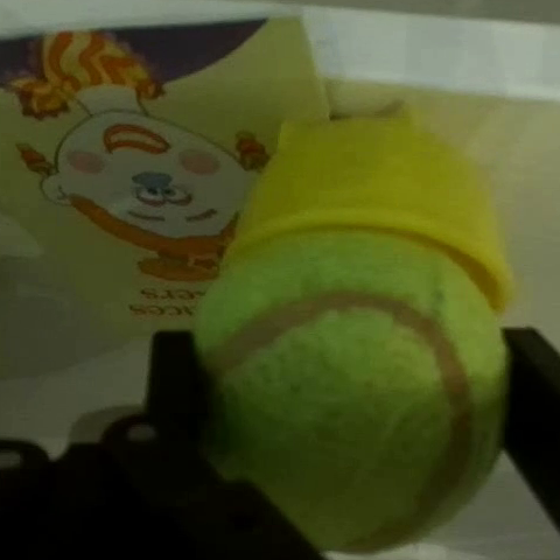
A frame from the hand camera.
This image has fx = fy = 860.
(1) If you scatter-plot the objects' pixel coordinates on matplotlib's default y-up axes without inverting them, which of the clown-face card @ (112,124) or the yellow-green tennis ball is plotted higher?
Solution: the yellow-green tennis ball
(2) Suppose the frame were flipped horizontally; would the yellow-green tennis ball then be rightward of the clown-face card @ (112,124)?
Solution: no
(3) If the yellow cup is handed over to where the clown-face card @ (112,124) sits, which way does it travel in the image, right or left?
Solution: left
